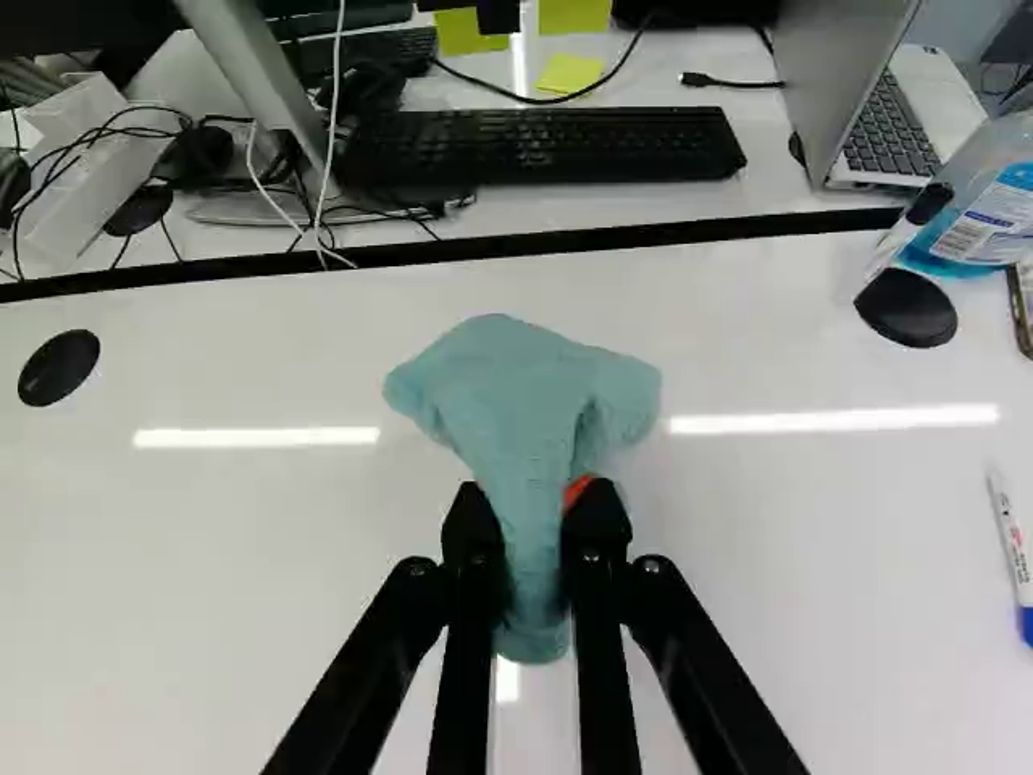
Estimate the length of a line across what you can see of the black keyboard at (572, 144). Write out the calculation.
True size ~ 43.0 cm
Edge pixels: (345, 149), (736, 142)
Size in the image = sqrt((736 - 345)**2 + (149 - 142)**2) = 391 px
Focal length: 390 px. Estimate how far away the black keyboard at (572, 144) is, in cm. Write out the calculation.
Distance = focal length * true size / size in the image = 390 * 43.0 / 391 = 42.9 cm
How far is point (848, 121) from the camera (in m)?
0.340
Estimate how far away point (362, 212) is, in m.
0.423
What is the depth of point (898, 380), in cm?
32.1
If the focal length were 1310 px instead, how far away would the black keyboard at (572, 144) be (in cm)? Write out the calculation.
Distance = focal length * true size / size in the image = 1310 * 43.0 / 391 = 144.1 cm
